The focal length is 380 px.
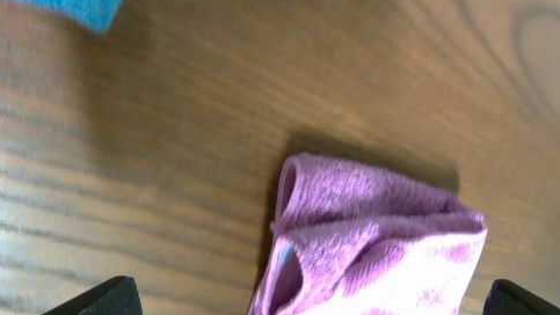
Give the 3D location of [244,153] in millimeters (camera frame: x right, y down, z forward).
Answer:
(-17, -2, 187)

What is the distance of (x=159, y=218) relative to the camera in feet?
0.575

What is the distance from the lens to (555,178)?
34.3 centimetres

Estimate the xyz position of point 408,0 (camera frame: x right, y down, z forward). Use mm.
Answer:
(74, -90, 212)

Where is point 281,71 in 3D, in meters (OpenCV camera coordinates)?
(0.001, -0.042, 0.186)

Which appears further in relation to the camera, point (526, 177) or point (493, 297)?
point (526, 177)

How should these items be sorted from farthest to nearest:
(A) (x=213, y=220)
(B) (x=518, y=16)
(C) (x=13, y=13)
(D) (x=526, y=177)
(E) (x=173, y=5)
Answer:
(D) (x=526, y=177)
(B) (x=518, y=16)
(A) (x=213, y=220)
(E) (x=173, y=5)
(C) (x=13, y=13)

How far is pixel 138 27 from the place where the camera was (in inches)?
6.05

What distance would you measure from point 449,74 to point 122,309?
0.230 m

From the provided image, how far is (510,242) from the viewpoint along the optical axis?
0.330 m

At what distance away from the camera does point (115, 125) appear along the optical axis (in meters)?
0.158

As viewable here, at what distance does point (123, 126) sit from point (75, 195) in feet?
0.109

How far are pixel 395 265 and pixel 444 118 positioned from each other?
0.387ft

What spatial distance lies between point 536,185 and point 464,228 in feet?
0.579

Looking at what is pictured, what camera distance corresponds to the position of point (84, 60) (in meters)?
0.148

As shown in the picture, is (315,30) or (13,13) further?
(315,30)

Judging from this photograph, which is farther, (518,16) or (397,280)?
(518,16)

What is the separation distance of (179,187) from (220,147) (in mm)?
26

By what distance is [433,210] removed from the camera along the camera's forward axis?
22.8 centimetres

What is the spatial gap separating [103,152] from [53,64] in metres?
0.037

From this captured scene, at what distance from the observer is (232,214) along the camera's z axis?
0.192 meters

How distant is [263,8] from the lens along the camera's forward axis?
17.5 cm

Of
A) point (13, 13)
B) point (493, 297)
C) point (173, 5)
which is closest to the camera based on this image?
point (493, 297)
